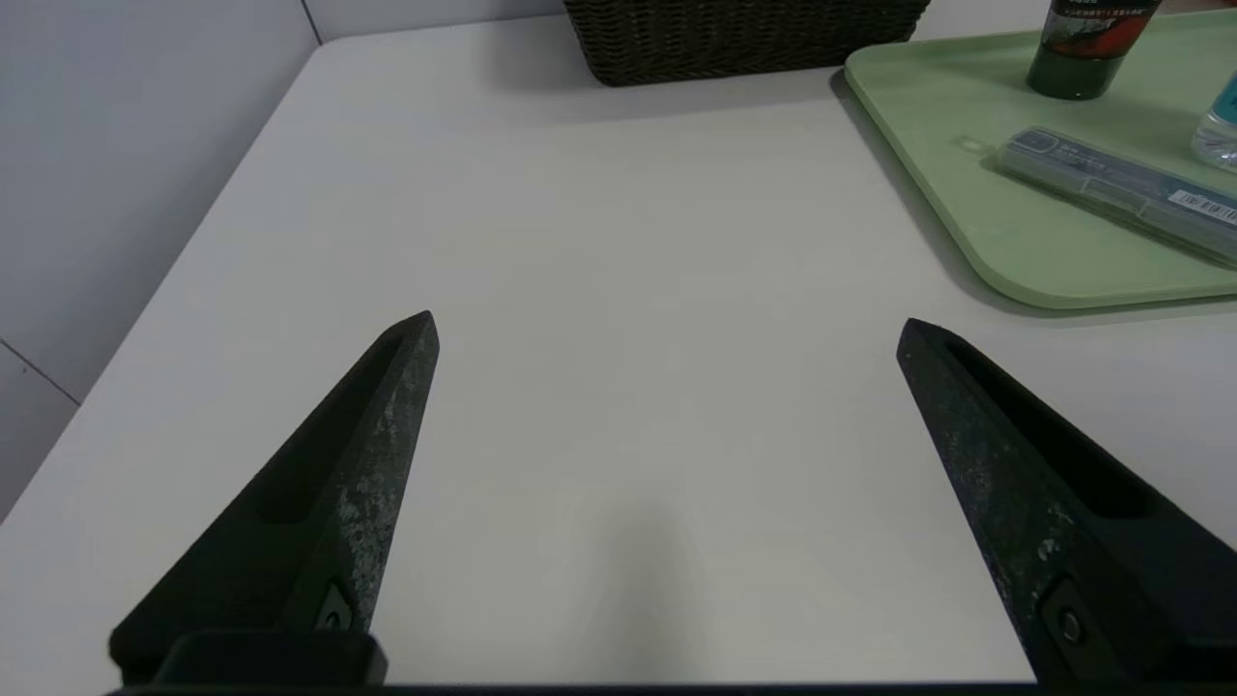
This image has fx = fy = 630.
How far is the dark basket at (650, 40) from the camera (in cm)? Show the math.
Physical span ≈ 21.9 cm
Edge pixels: (580, 43), (884, 43)
Span in pixels = 884 - 580 = 304 px
Depth = focal length * physical span / span in pixels = 630 * 21.9 / 304 = 45.4 cm
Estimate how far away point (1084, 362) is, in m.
0.257
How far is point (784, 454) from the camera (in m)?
0.240
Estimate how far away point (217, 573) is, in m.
0.067
